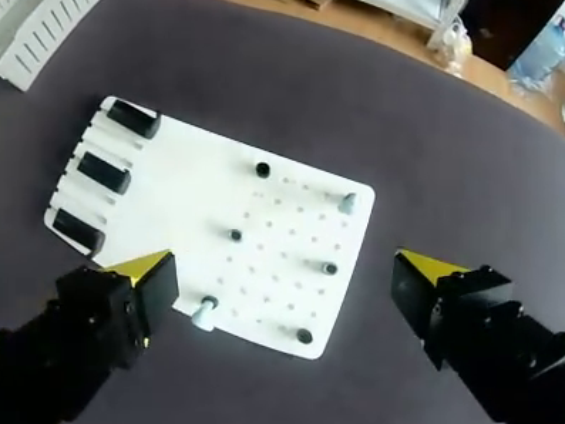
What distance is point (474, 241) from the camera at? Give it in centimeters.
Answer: 25.6 centimeters
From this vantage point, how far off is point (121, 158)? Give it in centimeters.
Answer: 26.0 centimeters
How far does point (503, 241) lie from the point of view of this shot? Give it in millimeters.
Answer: 256 millimeters
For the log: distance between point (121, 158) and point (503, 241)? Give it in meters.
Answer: 0.396 meters
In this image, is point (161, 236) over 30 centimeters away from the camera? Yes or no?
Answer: No
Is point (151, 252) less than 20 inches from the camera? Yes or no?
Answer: Yes
